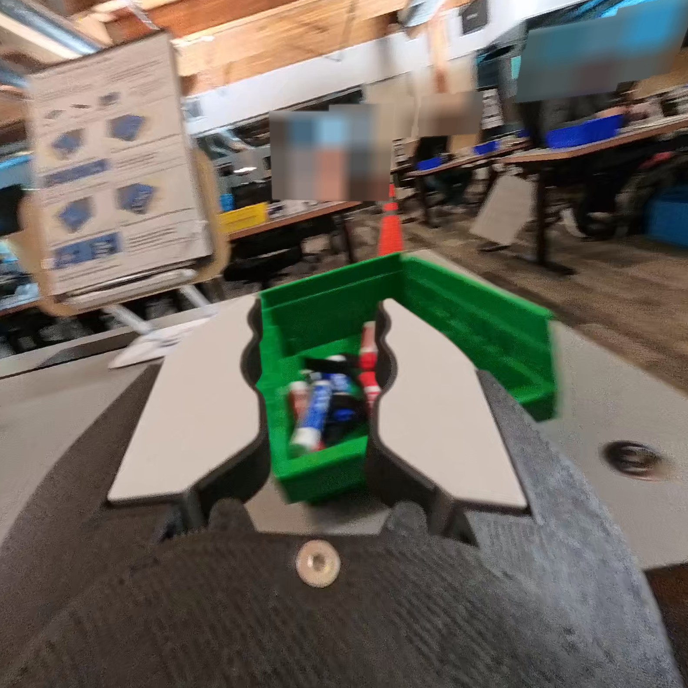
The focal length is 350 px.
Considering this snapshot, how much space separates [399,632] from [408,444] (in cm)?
3.3

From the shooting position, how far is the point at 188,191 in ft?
1.808

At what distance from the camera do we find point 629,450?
26.3 cm

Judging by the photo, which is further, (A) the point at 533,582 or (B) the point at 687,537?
(B) the point at 687,537

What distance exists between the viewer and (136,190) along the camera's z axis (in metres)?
0.552

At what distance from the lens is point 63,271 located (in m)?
0.553

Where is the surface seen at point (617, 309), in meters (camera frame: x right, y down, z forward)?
(1.289, -0.180, 1.761)

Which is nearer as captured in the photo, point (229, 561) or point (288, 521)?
point (229, 561)

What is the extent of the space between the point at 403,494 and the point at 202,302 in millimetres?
663

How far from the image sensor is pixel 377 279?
49.3 centimetres

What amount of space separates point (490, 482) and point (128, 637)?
0.200ft

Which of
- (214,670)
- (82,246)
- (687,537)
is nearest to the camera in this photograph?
(214,670)

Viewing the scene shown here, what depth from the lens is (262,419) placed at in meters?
0.078

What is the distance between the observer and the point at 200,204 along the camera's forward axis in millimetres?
554

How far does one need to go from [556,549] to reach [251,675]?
49 mm

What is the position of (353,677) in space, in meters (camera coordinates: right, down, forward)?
(0.001, 0.038, 0.044)

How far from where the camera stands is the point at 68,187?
1.827ft

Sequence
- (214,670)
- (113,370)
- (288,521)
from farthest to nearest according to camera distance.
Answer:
(113,370) → (288,521) → (214,670)

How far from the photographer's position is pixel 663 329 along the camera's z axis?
1.554m

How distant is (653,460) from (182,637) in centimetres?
30.7

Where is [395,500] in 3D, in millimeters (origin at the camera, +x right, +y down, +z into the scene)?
(10, 32, 78)

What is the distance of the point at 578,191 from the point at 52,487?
10.842ft

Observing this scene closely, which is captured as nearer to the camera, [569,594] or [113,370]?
[569,594]
